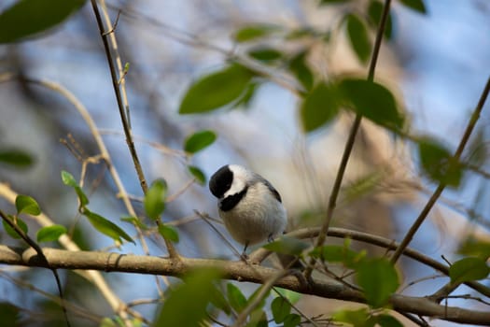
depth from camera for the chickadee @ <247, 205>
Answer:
66.0 centimeters
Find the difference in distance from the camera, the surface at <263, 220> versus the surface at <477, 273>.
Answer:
26.6 centimeters
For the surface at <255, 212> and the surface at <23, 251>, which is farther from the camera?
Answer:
the surface at <255, 212>
